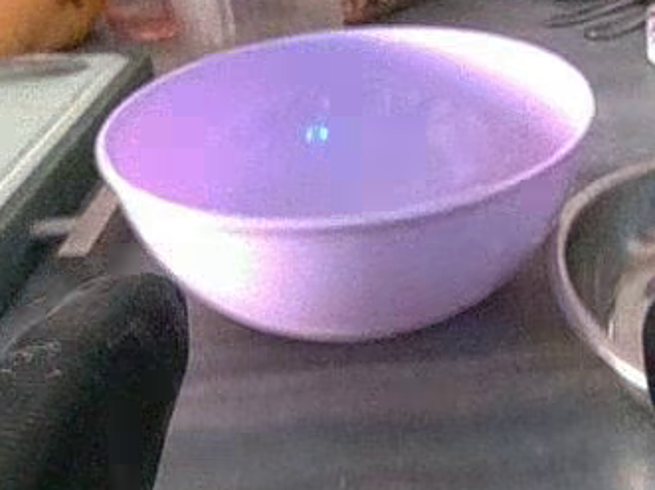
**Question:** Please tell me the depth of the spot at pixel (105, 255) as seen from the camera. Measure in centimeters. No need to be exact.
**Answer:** 29 cm

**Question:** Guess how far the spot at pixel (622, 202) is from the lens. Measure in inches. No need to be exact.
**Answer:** 10 in

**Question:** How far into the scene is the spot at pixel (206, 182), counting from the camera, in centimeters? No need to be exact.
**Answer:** 26 cm

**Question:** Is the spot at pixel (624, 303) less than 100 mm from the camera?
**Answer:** no

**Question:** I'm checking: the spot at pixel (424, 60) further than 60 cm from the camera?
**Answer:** no

